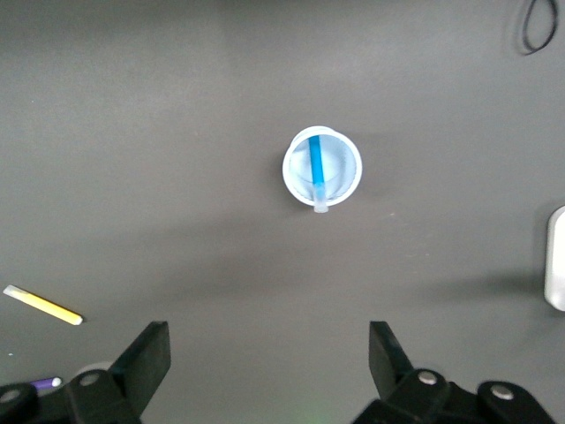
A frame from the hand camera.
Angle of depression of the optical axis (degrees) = 73
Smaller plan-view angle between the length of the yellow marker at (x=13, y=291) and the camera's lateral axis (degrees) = 25
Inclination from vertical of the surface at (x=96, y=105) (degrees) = 90
